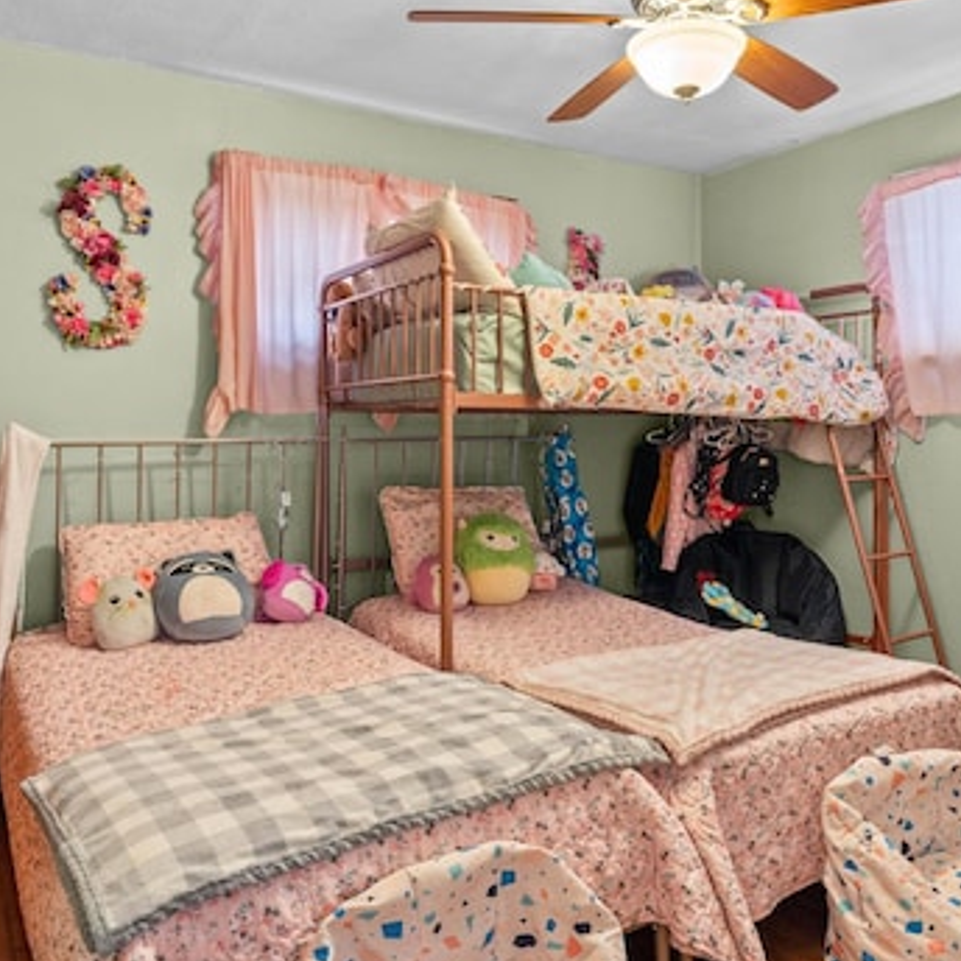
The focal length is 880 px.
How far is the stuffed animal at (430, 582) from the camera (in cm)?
309.9
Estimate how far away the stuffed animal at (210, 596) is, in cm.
264.8
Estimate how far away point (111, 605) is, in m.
2.584
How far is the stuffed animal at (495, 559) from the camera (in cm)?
315.6
